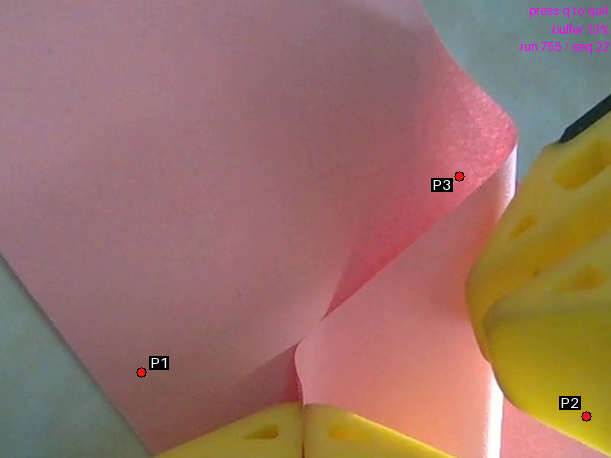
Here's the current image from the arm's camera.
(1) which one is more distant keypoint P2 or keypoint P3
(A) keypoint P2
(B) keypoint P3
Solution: B
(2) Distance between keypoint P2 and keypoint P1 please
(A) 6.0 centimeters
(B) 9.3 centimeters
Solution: A
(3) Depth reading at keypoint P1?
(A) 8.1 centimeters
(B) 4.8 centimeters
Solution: A
